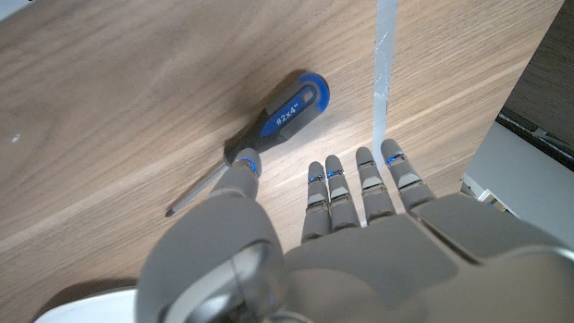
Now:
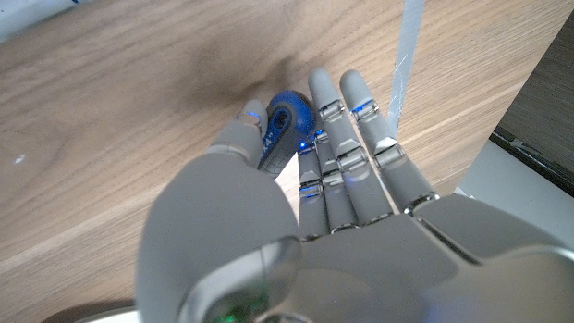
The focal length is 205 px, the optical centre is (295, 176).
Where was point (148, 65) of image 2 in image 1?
[122, 46]
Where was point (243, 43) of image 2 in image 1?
[212, 23]
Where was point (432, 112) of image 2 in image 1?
[423, 94]
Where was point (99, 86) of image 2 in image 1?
[79, 68]
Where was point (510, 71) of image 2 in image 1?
[510, 48]
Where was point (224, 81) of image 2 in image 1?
[197, 62]
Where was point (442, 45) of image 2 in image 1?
[426, 21]
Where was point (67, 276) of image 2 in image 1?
[72, 252]
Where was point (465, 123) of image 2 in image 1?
[463, 106]
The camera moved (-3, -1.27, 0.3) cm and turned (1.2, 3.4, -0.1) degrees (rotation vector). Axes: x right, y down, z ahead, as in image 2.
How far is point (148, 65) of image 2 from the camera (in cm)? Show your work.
Same point in image 1: (122, 46)
Lens distortion: small, but non-square pixels can throw off triangulation
Depth by eye ≈ 12.4 cm
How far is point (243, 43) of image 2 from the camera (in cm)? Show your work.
Same point in image 1: (212, 23)
Lens distortion: small, but non-square pixels can throw off triangulation
Depth by eye ≈ 13.4 cm
